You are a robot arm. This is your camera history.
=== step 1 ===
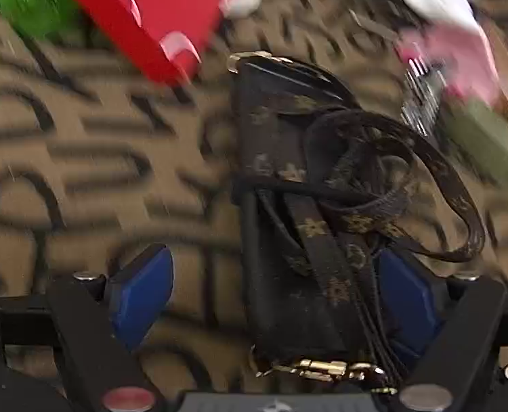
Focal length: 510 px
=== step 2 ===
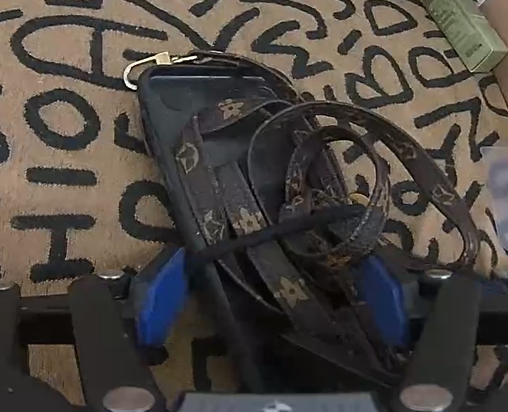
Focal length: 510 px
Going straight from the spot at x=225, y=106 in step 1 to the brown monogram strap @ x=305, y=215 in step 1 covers 10 centimetres.
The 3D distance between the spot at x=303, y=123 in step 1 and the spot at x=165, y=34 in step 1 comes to 8 centimetres.
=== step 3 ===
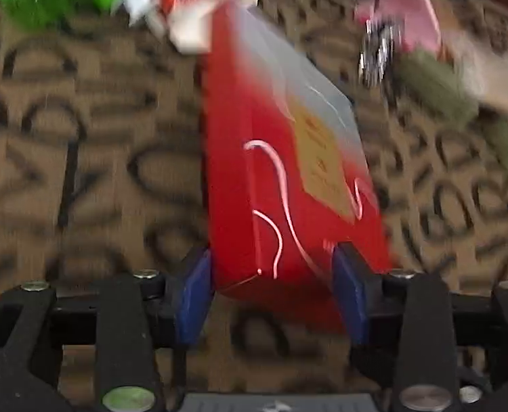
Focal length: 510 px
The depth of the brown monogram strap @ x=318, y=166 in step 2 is 16 centimetres.
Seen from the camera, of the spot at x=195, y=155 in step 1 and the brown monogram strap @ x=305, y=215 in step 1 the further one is the spot at x=195, y=155 in step 1.
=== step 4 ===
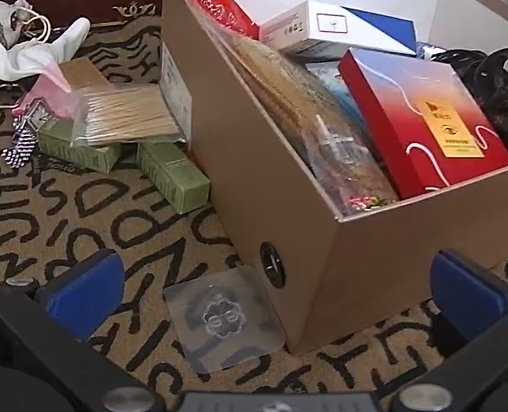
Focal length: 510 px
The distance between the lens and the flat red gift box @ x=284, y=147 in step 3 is 17 centimetres.
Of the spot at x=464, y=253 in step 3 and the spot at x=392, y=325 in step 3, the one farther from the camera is the spot at x=464, y=253 in step 3.
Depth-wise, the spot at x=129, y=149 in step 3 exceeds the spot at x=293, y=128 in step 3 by 5 centimetres.
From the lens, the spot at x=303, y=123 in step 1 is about 18 centimetres away.
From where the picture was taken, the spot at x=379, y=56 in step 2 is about 25 centimetres away.
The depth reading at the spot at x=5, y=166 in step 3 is 20 centimetres.
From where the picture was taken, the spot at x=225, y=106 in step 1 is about 23 centimetres away.
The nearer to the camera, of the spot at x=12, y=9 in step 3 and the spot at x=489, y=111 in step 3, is the spot at x=12, y=9 in step 3.
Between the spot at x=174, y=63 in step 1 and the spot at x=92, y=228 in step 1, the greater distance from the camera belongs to the spot at x=174, y=63 in step 1.
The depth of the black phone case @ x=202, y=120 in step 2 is 16 centimetres.
